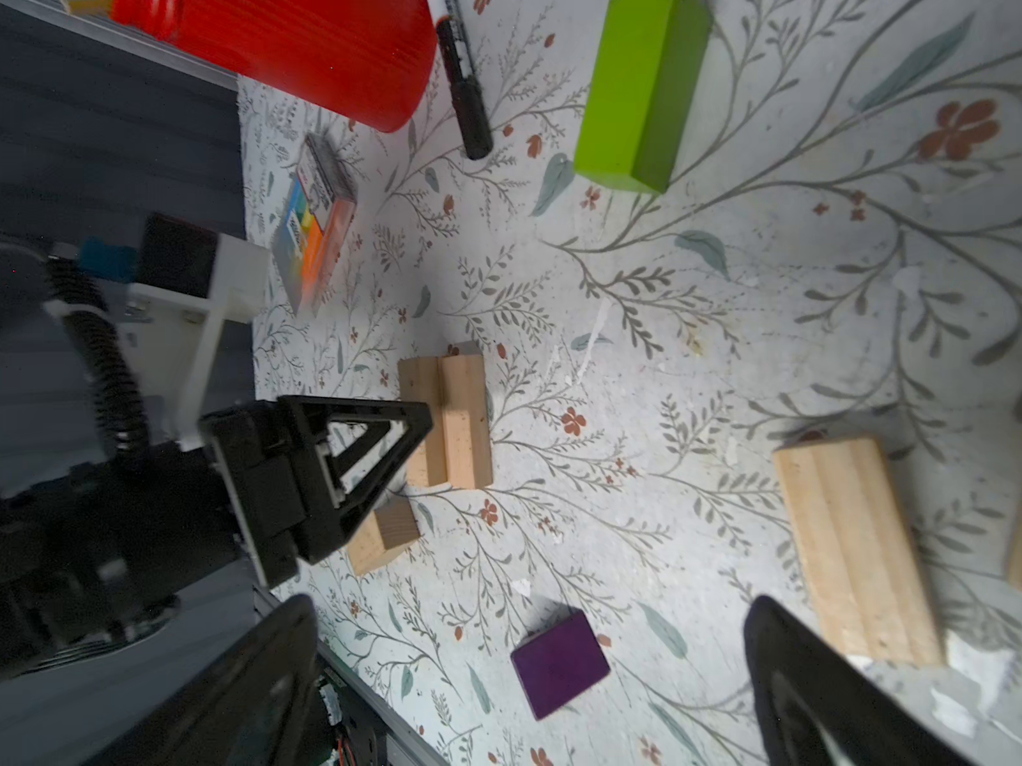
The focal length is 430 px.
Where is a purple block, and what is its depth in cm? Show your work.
Position in the image: (560, 663)
Opposite edges: (522, 687), (597, 643)
Size in pixels = √((597 - 522)² + (687 - 643)²) = 87 px
True size ≈ 4.1 cm
Depth = focal length × true size / size in pixels = 430 × 4.1 / 87 = 20.3 cm
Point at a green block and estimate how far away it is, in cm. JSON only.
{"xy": [653, 41], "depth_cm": 15.1}
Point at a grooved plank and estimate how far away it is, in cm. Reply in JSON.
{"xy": [415, 371], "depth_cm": 26.4}
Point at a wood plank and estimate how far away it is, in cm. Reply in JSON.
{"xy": [849, 528], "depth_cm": 13.0}
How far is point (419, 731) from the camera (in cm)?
33.4
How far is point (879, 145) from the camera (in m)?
0.132
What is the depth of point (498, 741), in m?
0.269
